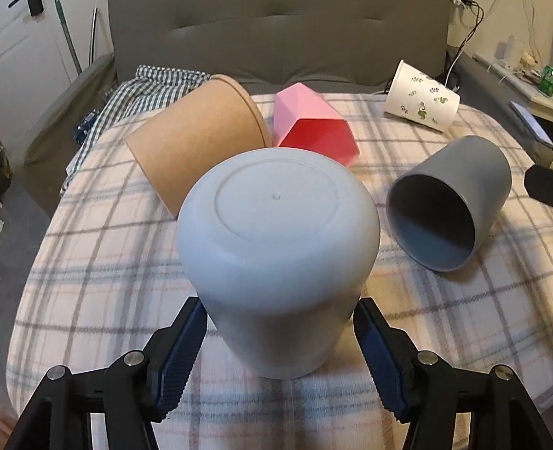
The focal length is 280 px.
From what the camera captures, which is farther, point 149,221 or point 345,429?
point 149,221

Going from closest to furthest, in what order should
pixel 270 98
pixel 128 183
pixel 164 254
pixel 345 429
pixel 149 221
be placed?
pixel 345 429 < pixel 164 254 < pixel 149 221 < pixel 128 183 < pixel 270 98

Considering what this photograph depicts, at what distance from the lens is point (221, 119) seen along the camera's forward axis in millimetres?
178

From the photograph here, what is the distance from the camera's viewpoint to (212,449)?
0.112 metres

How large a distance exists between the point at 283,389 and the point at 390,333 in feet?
0.262

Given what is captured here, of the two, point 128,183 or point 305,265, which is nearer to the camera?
point 305,265

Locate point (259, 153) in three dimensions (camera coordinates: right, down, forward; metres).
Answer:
(-0.006, -0.025, 0.099)

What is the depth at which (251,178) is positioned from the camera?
3.55 inches

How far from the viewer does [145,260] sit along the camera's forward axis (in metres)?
0.191

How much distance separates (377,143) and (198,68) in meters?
0.764

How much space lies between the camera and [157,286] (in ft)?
0.583

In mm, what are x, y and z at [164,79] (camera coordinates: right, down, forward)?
(-354, -460, 765)

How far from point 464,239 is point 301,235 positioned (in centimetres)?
16.2

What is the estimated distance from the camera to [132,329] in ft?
0.518

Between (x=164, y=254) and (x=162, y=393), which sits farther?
(x=164, y=254)

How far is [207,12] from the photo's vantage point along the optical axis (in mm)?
671

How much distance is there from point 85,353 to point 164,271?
0.084 meters

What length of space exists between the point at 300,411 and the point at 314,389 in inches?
0.57

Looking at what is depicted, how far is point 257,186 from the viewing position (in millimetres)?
88

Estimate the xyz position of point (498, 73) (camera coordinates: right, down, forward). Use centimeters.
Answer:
(81.4, -56.3, 68.5)

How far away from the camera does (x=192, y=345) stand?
9.4 centimetres

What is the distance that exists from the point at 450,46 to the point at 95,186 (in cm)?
110.9

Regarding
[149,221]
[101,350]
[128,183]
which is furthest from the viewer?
[128,183]
